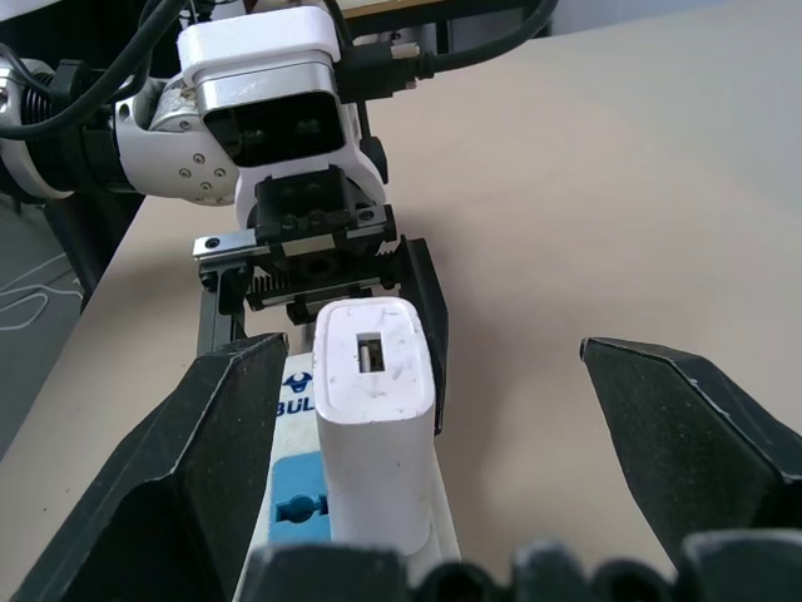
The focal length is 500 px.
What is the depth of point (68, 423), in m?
0.22
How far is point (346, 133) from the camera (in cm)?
17.9
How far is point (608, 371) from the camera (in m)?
0.10
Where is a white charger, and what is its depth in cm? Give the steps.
Location: (374, 379)
Edge pixels: (318, 425), (432, 425)
Size in the image = 432 − 318 = 114 px
Physical size ≈ 2.4 cm
Distance from the camera = focal length × physical size ÷ size in the image = 500 × 2.4 ÷ 114 = 10.5 cm
